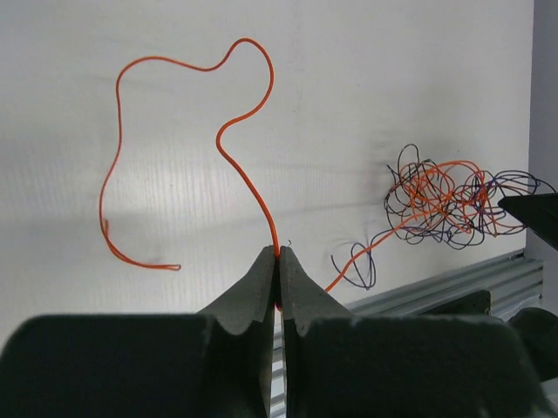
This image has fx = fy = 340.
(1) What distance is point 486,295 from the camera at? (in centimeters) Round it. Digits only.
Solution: 56
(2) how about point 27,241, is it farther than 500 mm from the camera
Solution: no
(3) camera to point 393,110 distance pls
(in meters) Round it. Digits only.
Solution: 0.43
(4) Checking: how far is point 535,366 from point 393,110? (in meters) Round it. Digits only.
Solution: 0.34
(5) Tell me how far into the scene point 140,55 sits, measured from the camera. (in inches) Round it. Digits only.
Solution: 11
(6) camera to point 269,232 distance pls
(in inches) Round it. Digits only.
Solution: 14
